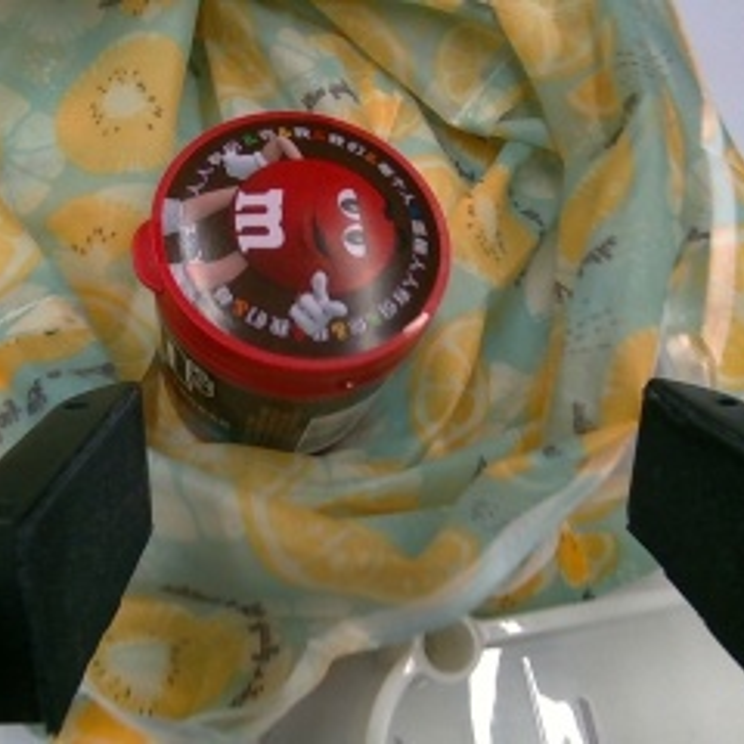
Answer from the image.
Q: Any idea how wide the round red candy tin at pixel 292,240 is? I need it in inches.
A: 2.3 inches
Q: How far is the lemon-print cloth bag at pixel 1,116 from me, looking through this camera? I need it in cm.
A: 20.1 centimeters
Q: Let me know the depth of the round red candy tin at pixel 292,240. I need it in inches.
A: 5.4 inches
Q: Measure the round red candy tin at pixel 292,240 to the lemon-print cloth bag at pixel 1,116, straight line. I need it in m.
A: 0.121 meters
